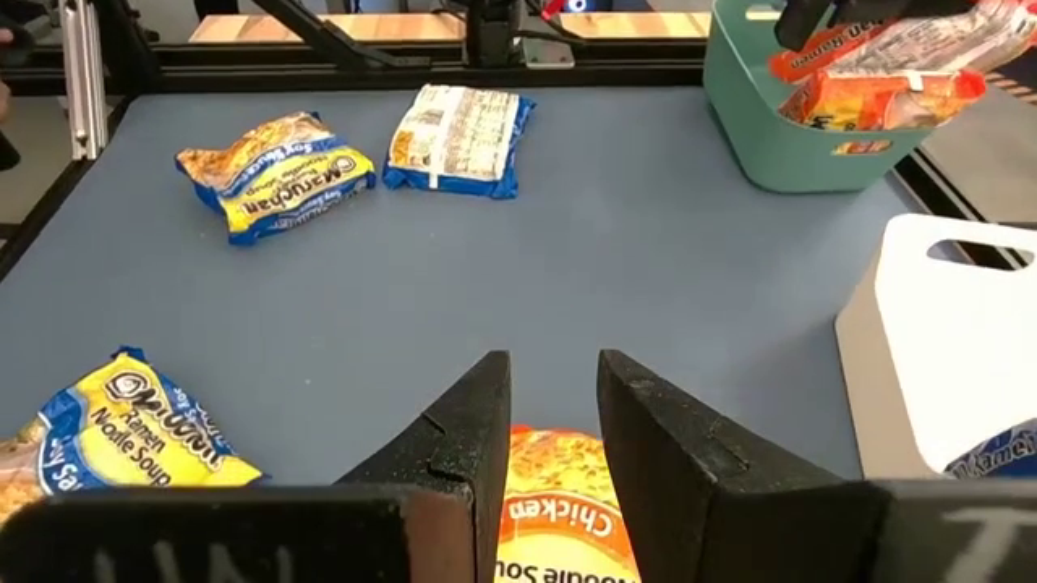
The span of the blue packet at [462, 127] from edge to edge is 10.3 cm.
